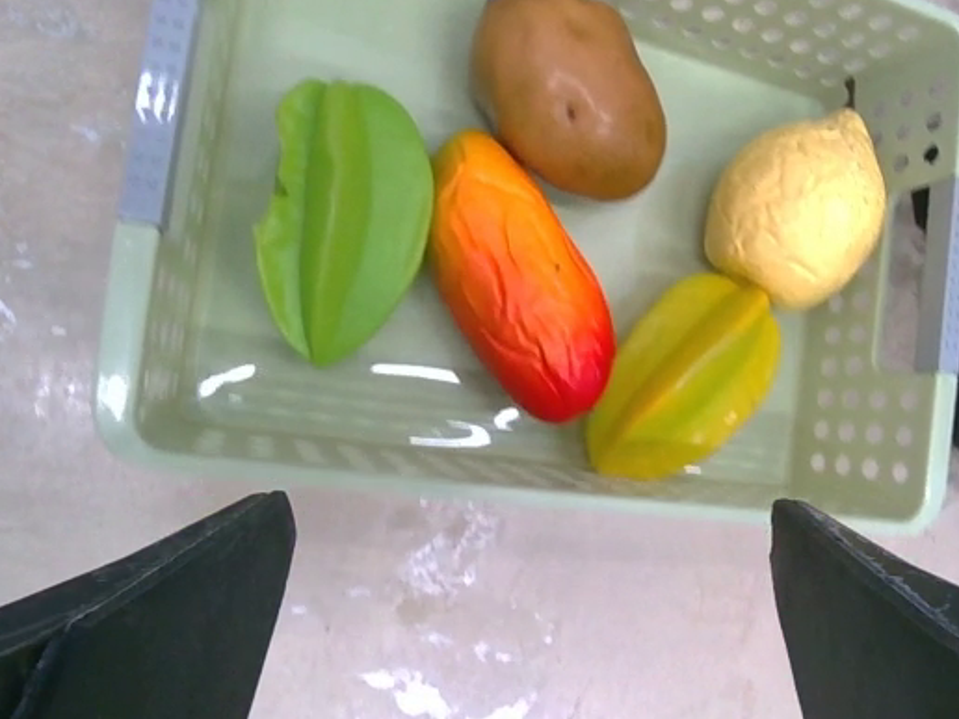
To get the green fruit at (341, 229) onto the green basket at (287, 6), is the required image direction down or up? Up
is the green fruit at (341, 229) more than 3 cm across
Return a boolean. True
Move the green basket at (287, 6), not the camera: which way, horizontally, gets it centred in the image? Right
